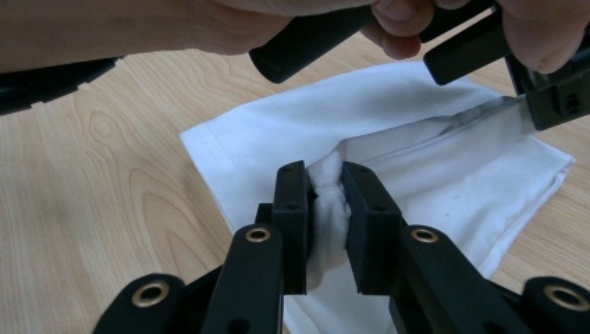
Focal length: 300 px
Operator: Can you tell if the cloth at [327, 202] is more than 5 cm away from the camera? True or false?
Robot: true
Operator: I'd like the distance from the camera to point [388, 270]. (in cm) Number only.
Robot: 7.8
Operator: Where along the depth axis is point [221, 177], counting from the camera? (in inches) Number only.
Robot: 7.8
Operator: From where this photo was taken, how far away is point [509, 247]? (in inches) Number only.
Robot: 5.8
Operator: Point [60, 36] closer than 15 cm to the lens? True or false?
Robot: true
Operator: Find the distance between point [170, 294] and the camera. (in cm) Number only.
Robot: 5.6
